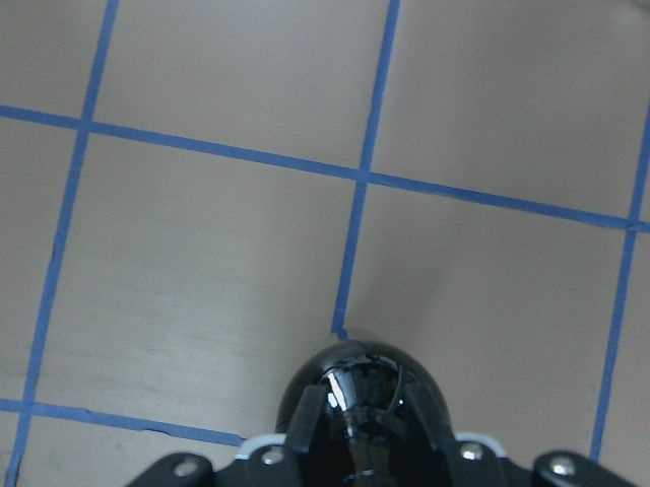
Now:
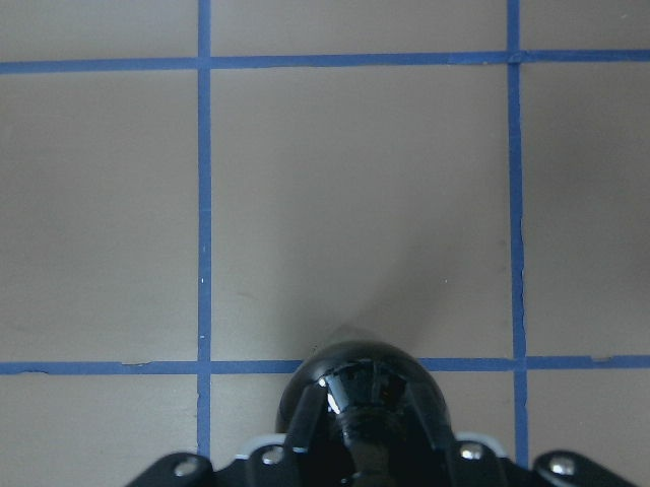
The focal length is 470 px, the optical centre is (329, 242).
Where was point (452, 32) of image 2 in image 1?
[584, 193]
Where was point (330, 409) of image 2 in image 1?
moved
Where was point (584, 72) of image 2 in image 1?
out of view
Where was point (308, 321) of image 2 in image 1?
hidden
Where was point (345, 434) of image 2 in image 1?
moved
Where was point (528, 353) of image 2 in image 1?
hidden
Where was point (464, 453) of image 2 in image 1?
on the gripper
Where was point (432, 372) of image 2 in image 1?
hidden
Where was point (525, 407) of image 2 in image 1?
out of view
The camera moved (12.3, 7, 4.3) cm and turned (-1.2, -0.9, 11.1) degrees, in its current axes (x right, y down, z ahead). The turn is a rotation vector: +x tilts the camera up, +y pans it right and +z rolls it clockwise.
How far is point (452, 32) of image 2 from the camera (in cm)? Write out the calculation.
Match in image 1: (584, 193)
Lens distortion: small
With the camera's turn undone = (584, 193) rotated by (1.2, 0.9, -11.1) degrees = (579, 133)
Disparity in x = 579 − 452 = 127 px
Pixels from centre = 579 − 329 = 250 px
Depth = (focal length × move right − pixels from centre × move ahead) / disparity = (470 × 12.3 − 250 × 4.3) / 127 = (5781 − 1075) / 127 = 4706 / 127 = 37.1 cm
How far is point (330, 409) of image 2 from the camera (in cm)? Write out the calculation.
Match in image 1: it moved, so can't triangulate
Depth ≈ 16.3 cm
